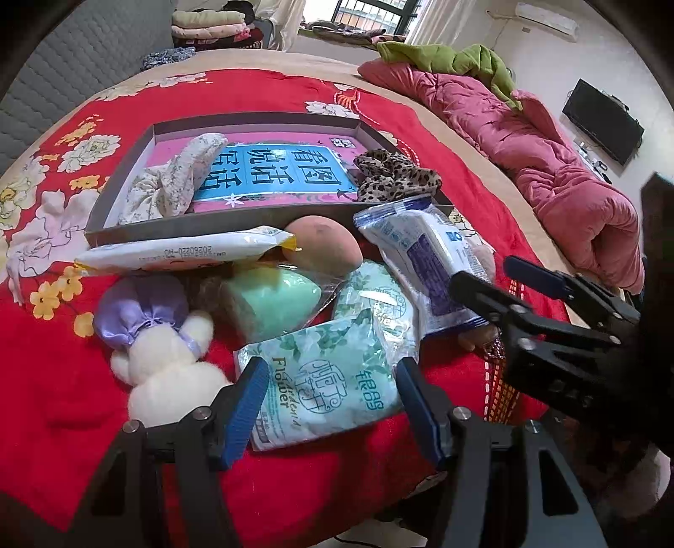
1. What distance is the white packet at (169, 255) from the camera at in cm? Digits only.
9.6
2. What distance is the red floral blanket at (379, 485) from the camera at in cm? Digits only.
11.6
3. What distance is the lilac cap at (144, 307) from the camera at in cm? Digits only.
10.5
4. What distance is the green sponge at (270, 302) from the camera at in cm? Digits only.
12.7
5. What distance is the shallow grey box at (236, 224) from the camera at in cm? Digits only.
15.1
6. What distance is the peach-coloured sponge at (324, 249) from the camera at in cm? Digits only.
15.2
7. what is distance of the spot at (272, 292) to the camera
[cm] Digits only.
12.9
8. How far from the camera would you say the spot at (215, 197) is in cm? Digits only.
19.2
